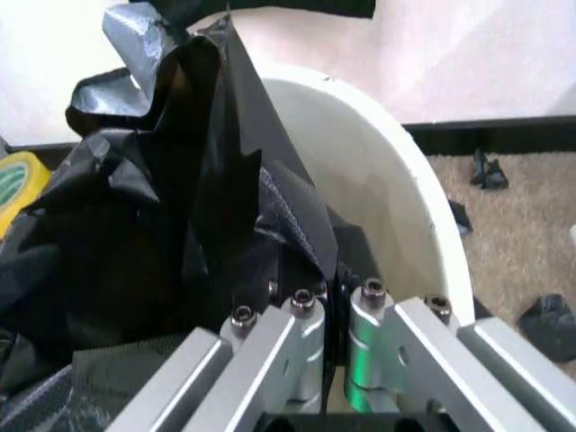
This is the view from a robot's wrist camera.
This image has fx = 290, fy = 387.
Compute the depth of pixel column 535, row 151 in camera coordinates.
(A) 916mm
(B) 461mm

B

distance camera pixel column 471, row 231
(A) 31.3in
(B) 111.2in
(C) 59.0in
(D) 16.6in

D

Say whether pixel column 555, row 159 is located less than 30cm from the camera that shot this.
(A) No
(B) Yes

A

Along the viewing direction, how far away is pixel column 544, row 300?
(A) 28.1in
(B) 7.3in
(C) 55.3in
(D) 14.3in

D

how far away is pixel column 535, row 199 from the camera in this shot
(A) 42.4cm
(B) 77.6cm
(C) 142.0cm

A

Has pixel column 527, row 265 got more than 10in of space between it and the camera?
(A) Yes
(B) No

A

